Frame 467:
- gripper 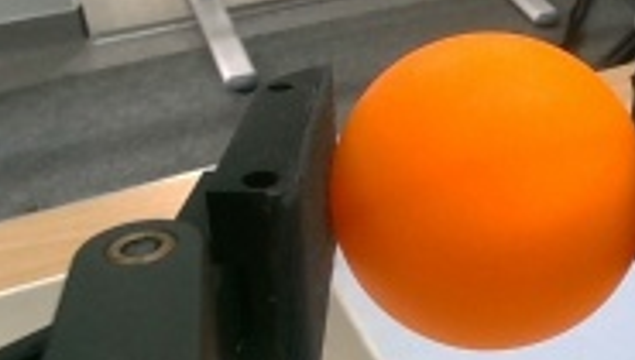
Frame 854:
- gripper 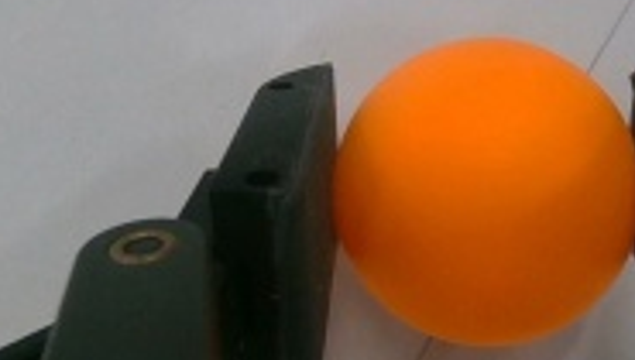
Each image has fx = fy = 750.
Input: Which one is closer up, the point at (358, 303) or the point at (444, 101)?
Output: That's the point at (444, 101).
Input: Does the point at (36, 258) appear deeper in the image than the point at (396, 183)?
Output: yes
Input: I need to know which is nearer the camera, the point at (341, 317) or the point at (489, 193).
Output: The point at (489, 193), by the look of it.
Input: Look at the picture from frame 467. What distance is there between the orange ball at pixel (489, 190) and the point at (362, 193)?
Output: It's about 1.8 centimetres.
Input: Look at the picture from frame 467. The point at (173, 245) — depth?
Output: About 8.0 centimetres from the camera.
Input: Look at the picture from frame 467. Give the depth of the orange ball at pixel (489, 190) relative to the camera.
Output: The orange ball at pixel (489, 190) sits about 8.9 centimetres away.
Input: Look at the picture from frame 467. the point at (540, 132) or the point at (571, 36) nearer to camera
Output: The point at (540, 132) sits closer.
